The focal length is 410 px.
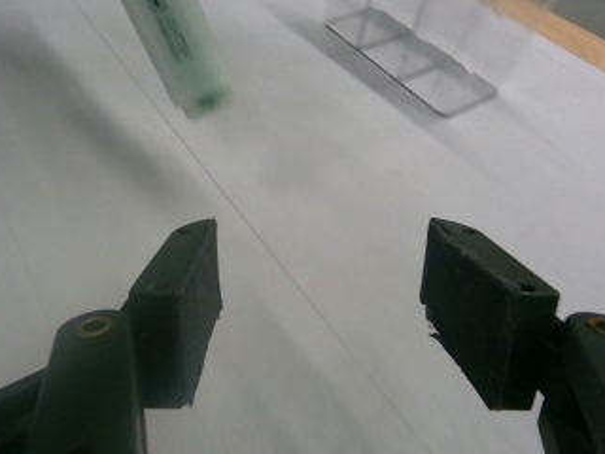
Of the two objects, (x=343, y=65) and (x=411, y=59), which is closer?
(x=411, y=59)

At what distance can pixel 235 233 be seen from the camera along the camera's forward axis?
193 mm

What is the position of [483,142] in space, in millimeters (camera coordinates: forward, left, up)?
(252, -109, 51)

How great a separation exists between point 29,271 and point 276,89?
0.559 feet

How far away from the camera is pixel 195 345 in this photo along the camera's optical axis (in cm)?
8.0

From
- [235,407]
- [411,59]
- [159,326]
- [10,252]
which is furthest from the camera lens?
[411,59]

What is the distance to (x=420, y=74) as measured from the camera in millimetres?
261

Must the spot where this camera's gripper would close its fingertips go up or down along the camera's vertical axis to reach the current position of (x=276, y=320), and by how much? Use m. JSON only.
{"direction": "down", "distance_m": 0.032}

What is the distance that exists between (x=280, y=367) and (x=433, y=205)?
0.383 feet

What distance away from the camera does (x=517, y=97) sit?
0.933 ft

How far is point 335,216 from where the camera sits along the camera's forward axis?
20.6 centimetres

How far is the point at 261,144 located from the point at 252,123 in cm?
1.8

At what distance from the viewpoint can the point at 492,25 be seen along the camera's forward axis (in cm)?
22.3

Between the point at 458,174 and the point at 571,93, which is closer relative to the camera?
the point at 458,174

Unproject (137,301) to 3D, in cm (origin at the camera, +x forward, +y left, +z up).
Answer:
(6.9, 2.8, -1.3)

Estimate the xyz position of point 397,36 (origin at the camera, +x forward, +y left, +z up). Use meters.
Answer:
(0.260, -0.060, 0.119)

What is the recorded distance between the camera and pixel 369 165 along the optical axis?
0.752 ft

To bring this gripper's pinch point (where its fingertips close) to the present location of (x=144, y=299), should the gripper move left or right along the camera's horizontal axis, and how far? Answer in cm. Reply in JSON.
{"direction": "left", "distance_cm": 3.1}

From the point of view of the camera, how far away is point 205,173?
212 mm

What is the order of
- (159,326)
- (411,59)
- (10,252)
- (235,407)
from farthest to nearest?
(411,59), (10,252), (235,407), (159,326)

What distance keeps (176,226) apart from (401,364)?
11.6 centimetres

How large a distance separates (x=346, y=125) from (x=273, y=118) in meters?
0.044

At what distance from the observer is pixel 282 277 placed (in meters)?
0.182

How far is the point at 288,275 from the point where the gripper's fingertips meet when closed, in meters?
0.073

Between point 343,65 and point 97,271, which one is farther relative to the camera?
point 343,65

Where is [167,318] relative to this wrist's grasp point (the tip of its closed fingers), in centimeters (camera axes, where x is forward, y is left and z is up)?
(-4.3, 2.7, -0.9)

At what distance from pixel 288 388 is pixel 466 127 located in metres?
0.192
